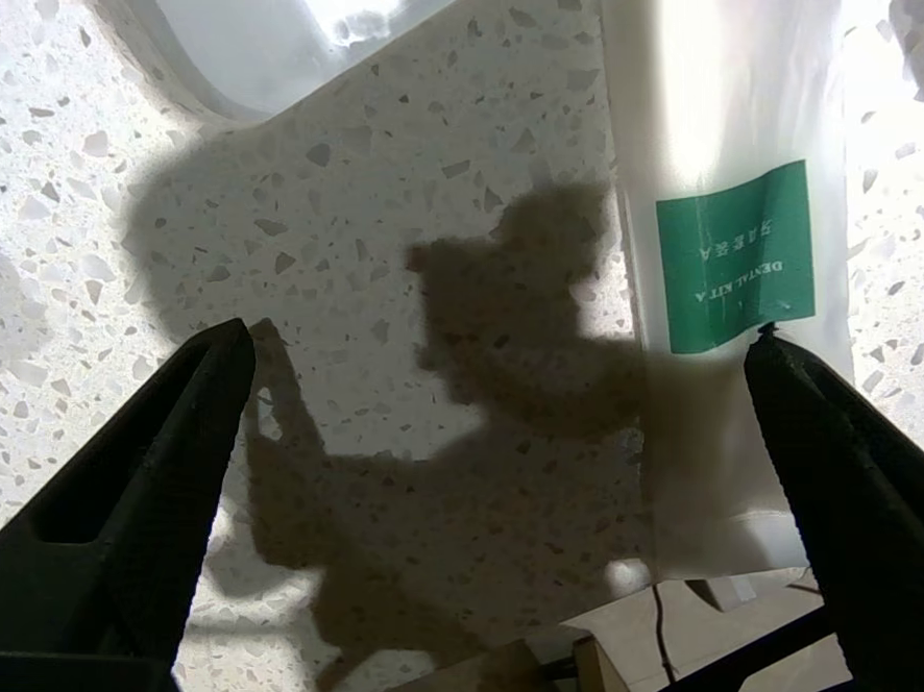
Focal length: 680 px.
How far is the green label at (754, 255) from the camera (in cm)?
12.4
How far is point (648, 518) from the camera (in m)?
0.152
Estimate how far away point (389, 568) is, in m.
0.161
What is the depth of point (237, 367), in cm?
12.9
